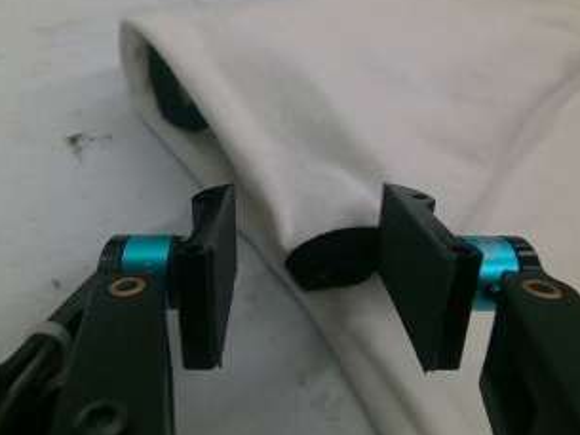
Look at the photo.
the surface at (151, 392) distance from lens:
1.9 inches
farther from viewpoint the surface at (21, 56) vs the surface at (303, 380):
The surface at (21, 56)
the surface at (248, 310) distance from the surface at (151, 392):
2.4 inches
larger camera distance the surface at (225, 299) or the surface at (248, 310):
The surface at (248, 310)
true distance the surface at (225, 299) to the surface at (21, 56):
4.3 inches
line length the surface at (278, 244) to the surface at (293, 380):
1.4 inches
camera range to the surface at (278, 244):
3.9 inches
